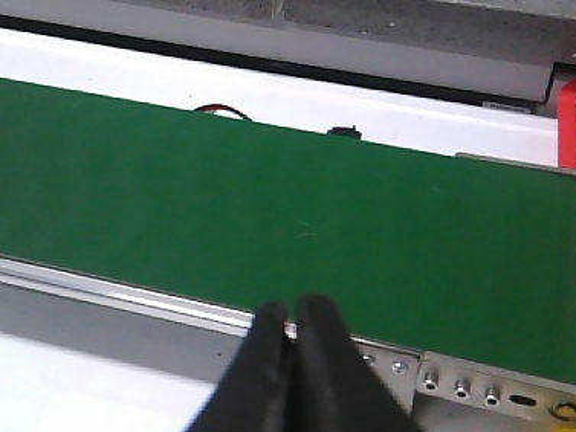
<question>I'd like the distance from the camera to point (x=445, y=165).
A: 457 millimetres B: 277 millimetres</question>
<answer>A</answer>
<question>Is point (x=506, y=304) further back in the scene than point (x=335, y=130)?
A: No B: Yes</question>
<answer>A</answer>
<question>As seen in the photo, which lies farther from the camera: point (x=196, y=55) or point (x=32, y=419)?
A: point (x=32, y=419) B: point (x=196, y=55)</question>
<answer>B</answer>
